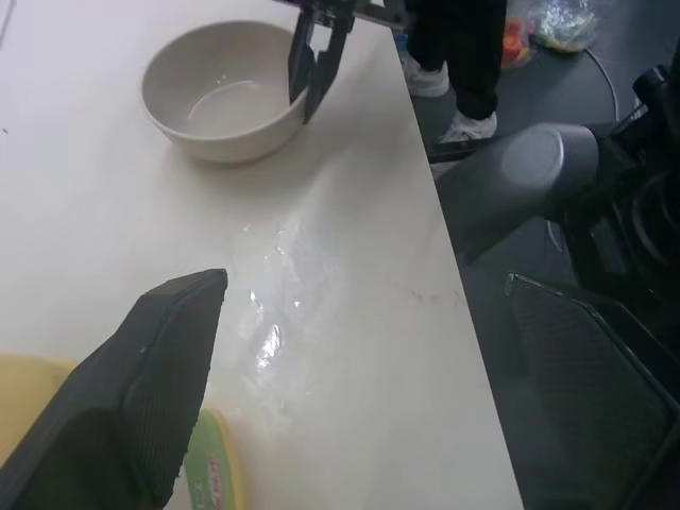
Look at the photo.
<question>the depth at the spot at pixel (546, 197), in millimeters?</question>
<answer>The spot at pixel (546, 197) sits about 402mm away.</answer>
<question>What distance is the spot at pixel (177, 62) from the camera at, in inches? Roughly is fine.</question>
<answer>13in from the camera.</answer>
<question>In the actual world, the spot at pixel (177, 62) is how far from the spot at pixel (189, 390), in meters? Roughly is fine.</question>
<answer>Around 0.32m.</answer>
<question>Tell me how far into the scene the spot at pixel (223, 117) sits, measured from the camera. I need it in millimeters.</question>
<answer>I'd say 340mm.</answer>
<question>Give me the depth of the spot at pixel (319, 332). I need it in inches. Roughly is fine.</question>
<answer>About 10in.</answer>
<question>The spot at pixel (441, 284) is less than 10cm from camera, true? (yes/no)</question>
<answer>no</answer>
